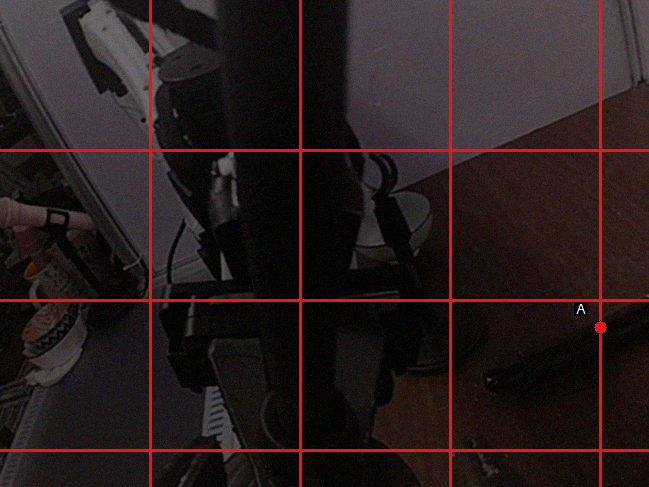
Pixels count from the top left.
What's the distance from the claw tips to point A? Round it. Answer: About 14 inches.
